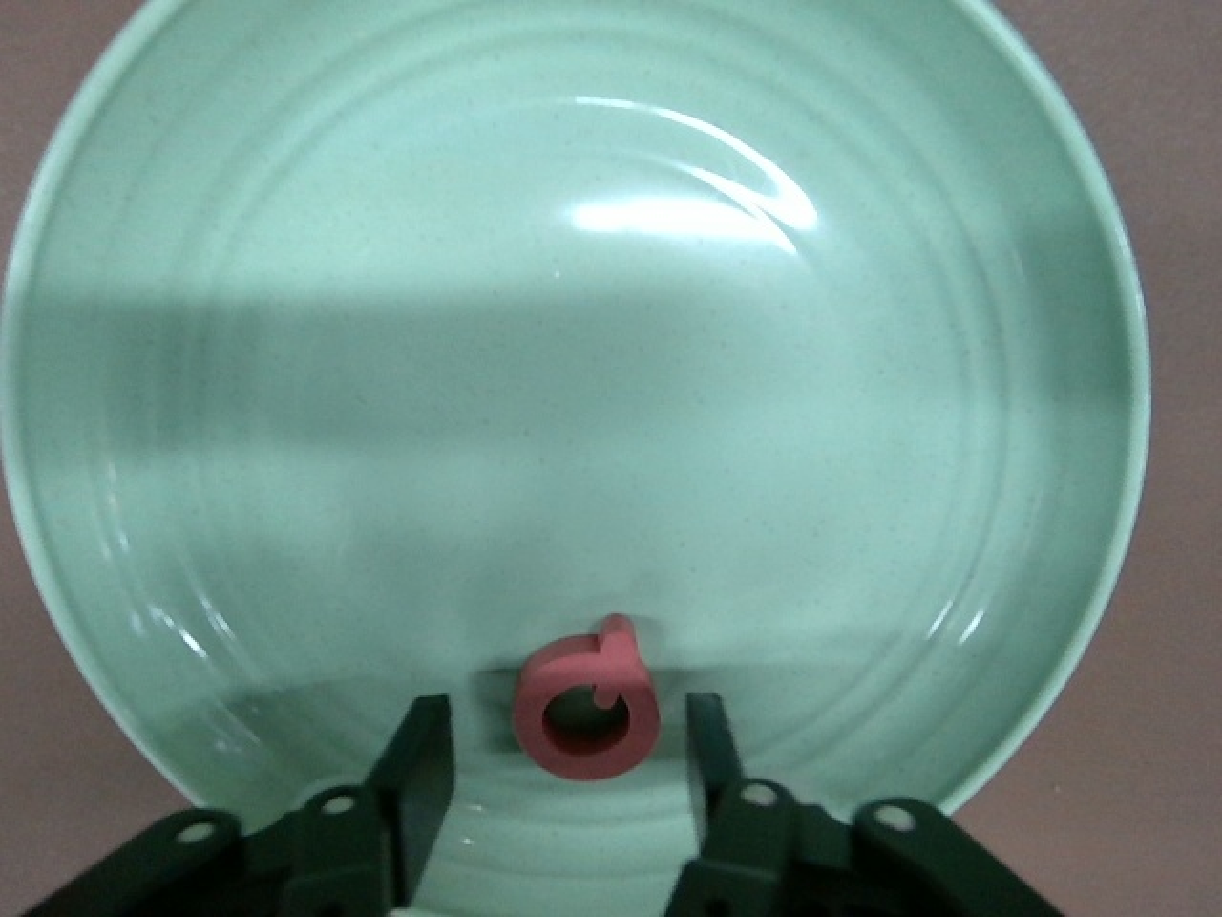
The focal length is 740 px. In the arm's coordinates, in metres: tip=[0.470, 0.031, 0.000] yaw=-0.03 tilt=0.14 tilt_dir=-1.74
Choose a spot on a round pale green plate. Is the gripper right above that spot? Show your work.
Round pale green plate: at (451, 333)
Going straight down, the gripper lands at: (566, 730)
Gap right in the image: about -0.020 m
Gap up in the image: about 0.087 m
Image right, in the arm's axes = (cos(yaw), sin(yaw)) = (cos(-0.03), sin(-0.03)) = (1.000, -0.030)
Image up, in the arm's axes = (-sin(yaw), cos(yaw)) = (0.030, 1.000)
Move = gap right * image right + gap up * image up = -0.020 * (1.000, -0.030) + 0.087 * (0.030, 1.000) = (-0.017, 0.088) m
New position = tip + move = (0.470, 0.031) + (-0.017, 0.088) = (0.453, 0.119) m
Distance to move = sqrt((-0.017)^2 + 0.088^2) = 0.090 m
Lined up (within 0.02 m)? 0.090 >= 0.02, so no
